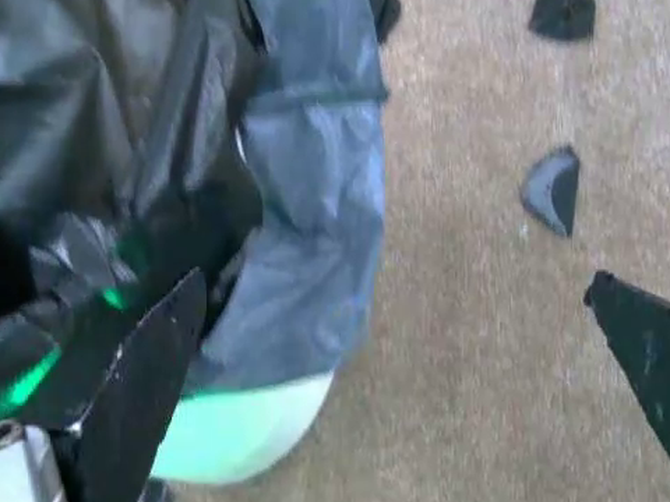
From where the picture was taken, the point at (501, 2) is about 476 mm away.
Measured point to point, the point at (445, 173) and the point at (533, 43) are 140 mm apart.
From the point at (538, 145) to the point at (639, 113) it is 91 mm.
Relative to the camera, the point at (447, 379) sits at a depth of 357 mm.
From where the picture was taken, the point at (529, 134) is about 415 mm away.
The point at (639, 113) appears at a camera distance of 400 mm.
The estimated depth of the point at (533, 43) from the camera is 449 mm.
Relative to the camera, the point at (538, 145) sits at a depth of 410 mm.
